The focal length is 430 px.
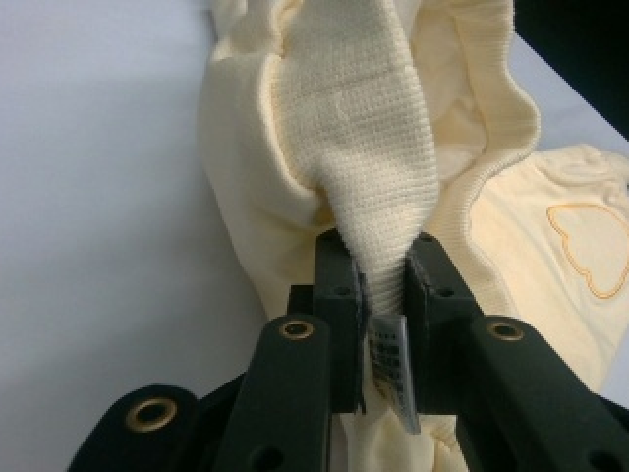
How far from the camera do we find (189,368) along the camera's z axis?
14.5cm

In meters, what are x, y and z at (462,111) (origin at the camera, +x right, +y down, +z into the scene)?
(0.057, -0.048, 0.160)

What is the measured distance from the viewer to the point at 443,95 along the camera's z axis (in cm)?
16.0

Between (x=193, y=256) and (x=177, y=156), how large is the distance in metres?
0.053

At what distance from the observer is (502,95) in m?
0.151

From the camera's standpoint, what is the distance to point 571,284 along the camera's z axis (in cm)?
23.4

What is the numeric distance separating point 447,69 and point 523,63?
39.8cm

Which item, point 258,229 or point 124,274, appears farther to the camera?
point 124,274

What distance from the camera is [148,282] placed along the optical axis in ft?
0.512

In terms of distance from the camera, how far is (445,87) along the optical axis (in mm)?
159

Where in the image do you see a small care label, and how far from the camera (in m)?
(390, 370), 0.089 m

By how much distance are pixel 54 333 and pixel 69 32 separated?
15.7 centimetres

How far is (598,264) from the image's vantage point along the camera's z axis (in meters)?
0.251

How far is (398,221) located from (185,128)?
0.465ft

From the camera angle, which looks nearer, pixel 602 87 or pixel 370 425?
pixel 370 425

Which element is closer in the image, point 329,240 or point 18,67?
point 329,240

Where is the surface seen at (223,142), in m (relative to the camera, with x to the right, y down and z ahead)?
(-0.026, -0.026, 0.122)

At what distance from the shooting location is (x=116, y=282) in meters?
0.152
